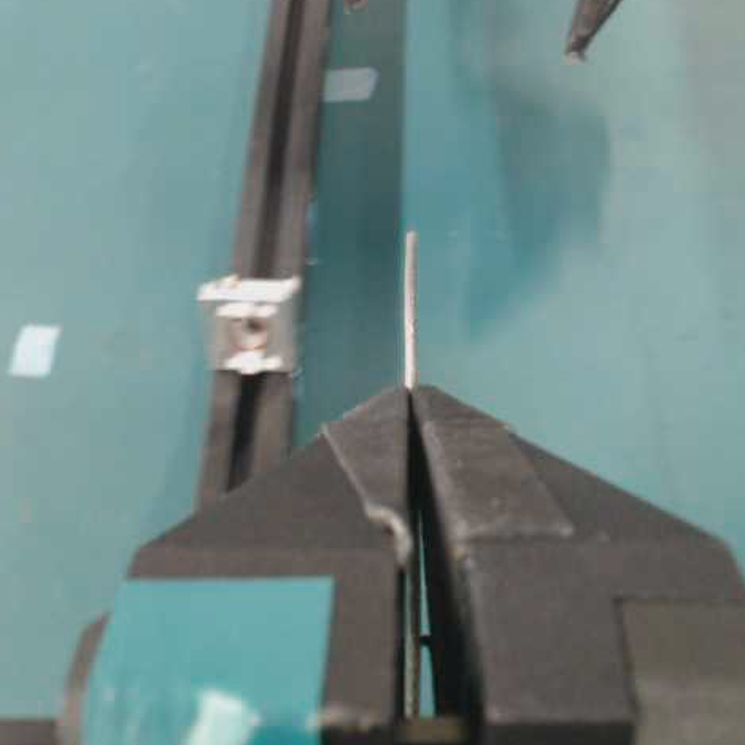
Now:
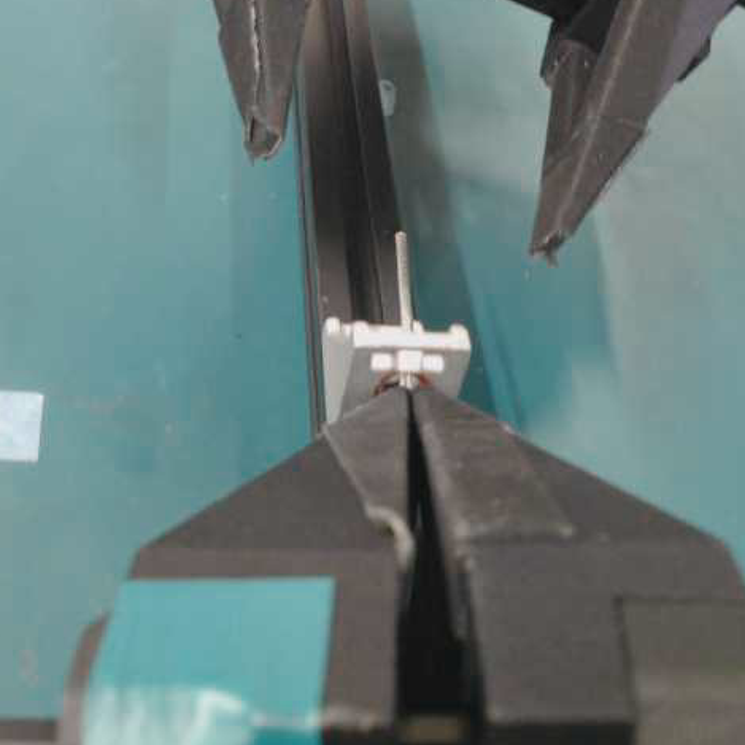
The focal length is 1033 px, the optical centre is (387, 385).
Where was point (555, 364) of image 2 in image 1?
[463, 307]
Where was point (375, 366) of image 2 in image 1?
[221, 312]
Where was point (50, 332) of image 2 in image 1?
[69, 282]
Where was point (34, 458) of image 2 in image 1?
[45, 374]
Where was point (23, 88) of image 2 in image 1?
[77, 88]
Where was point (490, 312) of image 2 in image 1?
[418, 264]
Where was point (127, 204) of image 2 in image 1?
[142, 181]
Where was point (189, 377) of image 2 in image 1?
[166, 316]
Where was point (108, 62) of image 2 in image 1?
[146, 62]
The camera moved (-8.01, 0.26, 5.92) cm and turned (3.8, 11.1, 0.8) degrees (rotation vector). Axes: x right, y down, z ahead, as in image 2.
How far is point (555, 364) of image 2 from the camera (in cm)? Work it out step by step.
Match in image 1: (463, 307)
Lens distortion: small
Without the rotation = (463, 307) rotated by (-3.8, -11.1, -0.8) degrees = (262, 376)
Shift in x = 262 − 555 = -293 px
Pixels from centre = 262 − 387 = -125 px
Depth = (focal length × move right − pixels from centre × move ahead) / shift = (1033 × (-8.01) − (-125) × 5.92) / (-293) = (-8274.33 − (-740)) / (-293) = -7534.33 / (-293) = 25.7 cm
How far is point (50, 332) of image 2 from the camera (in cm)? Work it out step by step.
Match in image 1: (69, 282)
Lens distortion: small
Without the rotation = (69, 282) rotated by (-3.8, -11.1, -0.8) degrees = (-166, 352)
Shift in x = -166 − 50 = -216 px
Pixels from centre = -166 − 387 = -553 px
Depth = (focal length × move right − pixels from centre × move ahead) / shift = (1033 × (-8.01) − (-553) × 5.92) / (-216) = (-8274.33 − (-3273.76)) / (-216) = -5000.57 / (-216) = 23.2 cm
